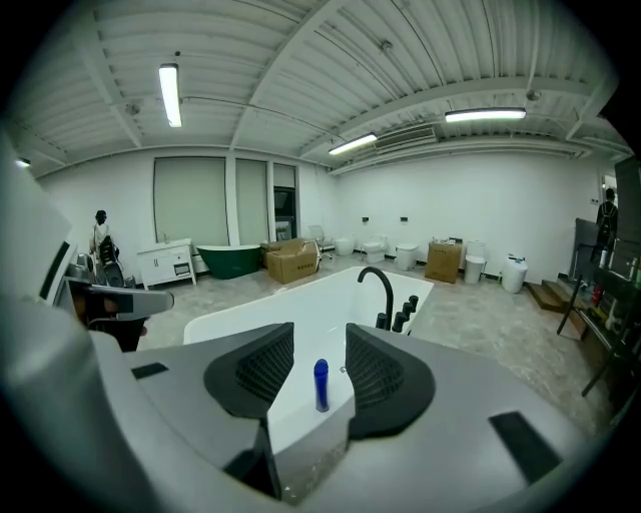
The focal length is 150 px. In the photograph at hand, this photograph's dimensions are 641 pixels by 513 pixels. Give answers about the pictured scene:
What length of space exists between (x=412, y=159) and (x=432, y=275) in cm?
263.8

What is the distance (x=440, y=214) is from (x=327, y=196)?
10.532 ft

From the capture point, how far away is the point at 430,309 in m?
1.556

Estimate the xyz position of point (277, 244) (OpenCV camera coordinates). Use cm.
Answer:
(-88.2, -20.6, 309.4)

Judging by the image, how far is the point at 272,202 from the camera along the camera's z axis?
3628 mm

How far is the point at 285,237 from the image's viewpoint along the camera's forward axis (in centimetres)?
425.6

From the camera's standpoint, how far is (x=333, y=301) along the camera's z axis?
1.240 m

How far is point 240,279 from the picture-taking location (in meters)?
2.707

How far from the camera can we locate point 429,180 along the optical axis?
9.064 ft

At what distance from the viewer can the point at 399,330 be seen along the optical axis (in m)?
0.559

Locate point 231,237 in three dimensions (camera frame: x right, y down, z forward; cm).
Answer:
(-200.8, -38.4, 315.5)

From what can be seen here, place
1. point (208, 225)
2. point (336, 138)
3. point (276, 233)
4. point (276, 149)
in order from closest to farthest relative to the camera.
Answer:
point (336, 138), point (208, 225), point (276, 149), point (276, 233)

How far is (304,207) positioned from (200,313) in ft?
11.654

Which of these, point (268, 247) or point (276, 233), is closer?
point (268, 247)

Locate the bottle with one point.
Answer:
[321, 384]

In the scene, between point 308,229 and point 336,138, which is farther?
point 308,229

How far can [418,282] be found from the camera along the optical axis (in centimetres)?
105.3

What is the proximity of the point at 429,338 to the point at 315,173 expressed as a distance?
469.0 cm
